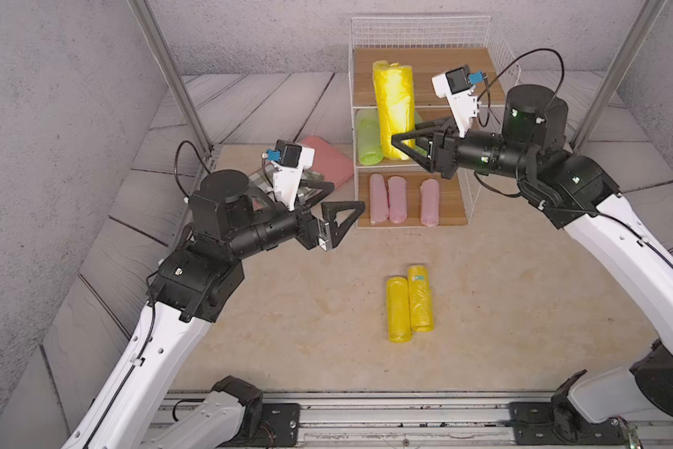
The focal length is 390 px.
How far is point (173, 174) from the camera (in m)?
0.432
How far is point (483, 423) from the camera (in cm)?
76.0
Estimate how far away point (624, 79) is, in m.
1.056
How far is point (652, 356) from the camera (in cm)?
47.9
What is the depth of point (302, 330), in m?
0.868
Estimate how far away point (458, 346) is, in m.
0.848
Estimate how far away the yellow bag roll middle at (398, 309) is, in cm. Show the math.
Physical size ~ 14.1 cm
Edges: (397, 275), (400, 343)
Apparent size = sqrt((400 - 397)**2 + (343 - 275)**2) = 68 px
Distance from the camera = focal length * physical size / apparent size = 390 * 14.1 / 68 = 80.9 cm
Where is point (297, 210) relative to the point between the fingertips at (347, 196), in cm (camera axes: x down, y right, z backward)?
1.4, -6.3, 8.6
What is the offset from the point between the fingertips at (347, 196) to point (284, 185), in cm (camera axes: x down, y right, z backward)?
-2.0, -8.2, 8.0
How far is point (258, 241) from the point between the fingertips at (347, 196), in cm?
15.9
